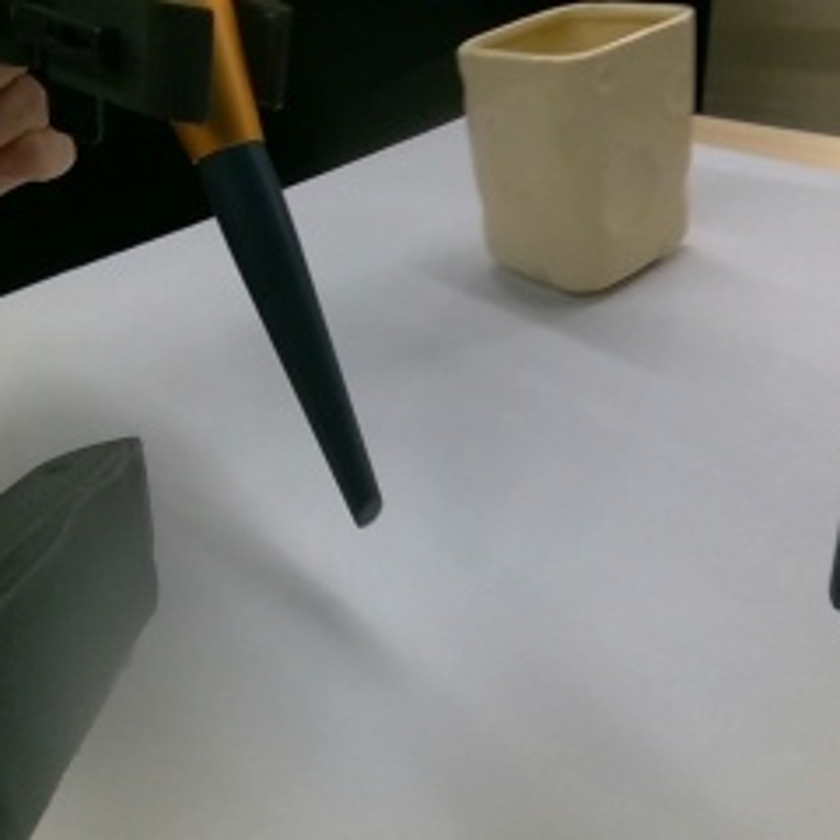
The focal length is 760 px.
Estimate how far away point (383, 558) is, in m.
0.248
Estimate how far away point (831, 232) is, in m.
0.364
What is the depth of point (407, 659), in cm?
21.6
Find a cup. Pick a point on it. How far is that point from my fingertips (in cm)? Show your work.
Where the fingertips would meet: pixel (485, 463), depth ≈ 11.2 cm
Cup: pixel (579, 78), depth ≈ 29.3 cm
Ahead = object depth − fingertip depth = 29.3 − 11.2 = 18.1 cm
Right of the fingertips ≈ 5.1 cm
Down from the fingertips ≈ -13.8 cm
Distance = √(ahead² + right² + down²) = √(18.1² + 5.1² + (-13.8)²) = 23.3 cm
